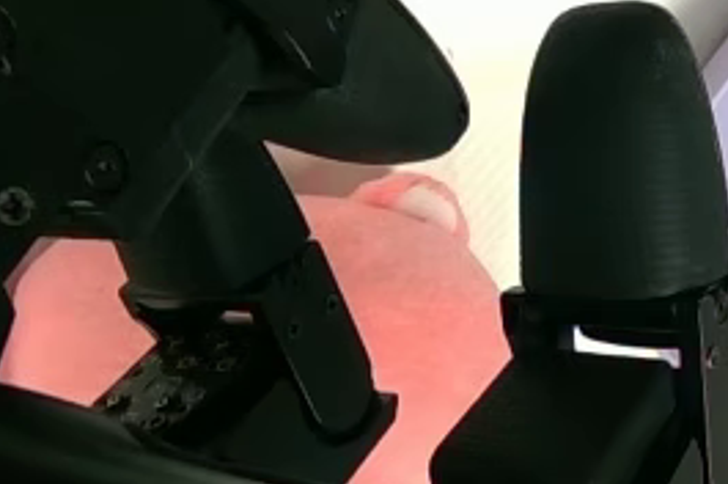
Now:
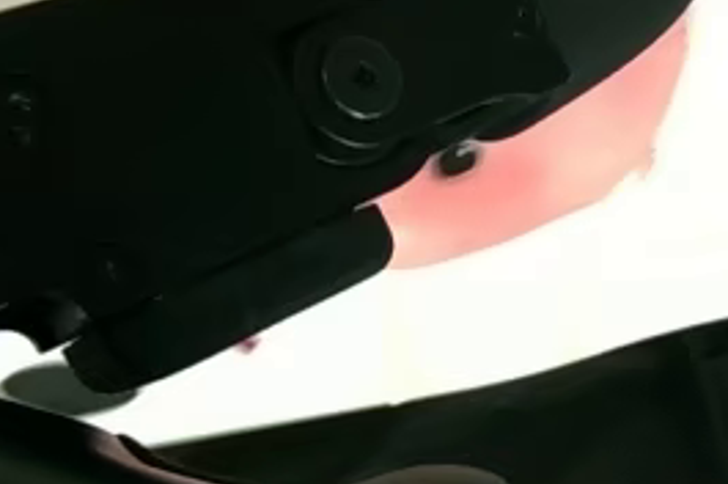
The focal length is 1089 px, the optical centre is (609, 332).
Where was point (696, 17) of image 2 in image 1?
hidden
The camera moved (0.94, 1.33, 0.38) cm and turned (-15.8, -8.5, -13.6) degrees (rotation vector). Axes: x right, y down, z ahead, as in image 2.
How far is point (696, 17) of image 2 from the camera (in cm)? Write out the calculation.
Same point in image 1: hidden, so can't triangulate
Depth by eye ≈ 36.0 cm
